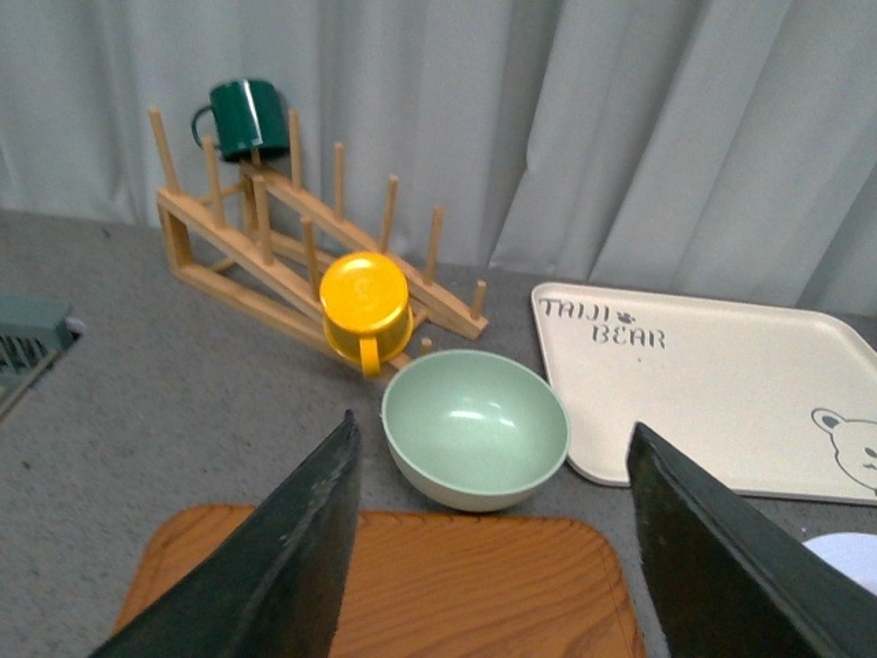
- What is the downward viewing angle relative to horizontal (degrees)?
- about 36°
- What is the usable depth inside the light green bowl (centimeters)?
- about 5.0 cm
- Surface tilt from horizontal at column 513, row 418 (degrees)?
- about 54°
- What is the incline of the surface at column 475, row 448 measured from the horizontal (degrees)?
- about 6°
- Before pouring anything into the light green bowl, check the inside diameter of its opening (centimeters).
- about 13.0 cm
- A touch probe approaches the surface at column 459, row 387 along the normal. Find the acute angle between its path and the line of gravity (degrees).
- about 60°
